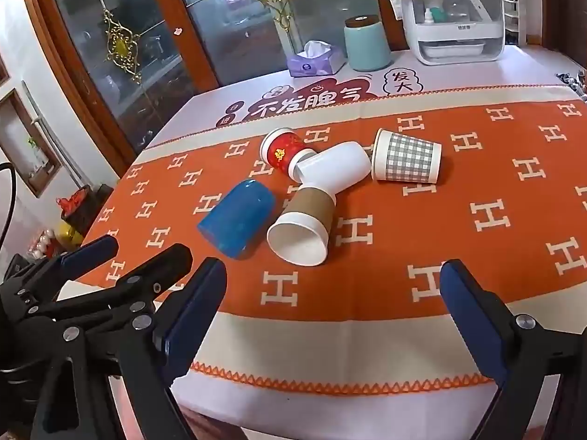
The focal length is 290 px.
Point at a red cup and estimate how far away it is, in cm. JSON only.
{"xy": [283, 150], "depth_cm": 42.7}
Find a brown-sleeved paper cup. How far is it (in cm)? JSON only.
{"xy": [298, 236], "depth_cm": 33.9}
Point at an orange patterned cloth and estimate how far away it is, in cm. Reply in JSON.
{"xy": [538, 200], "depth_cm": 31.3}
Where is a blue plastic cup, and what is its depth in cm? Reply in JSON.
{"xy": [244, 210], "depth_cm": 36.5}
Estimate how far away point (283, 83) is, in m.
0.77
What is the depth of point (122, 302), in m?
0.09
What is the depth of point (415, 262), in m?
0.31
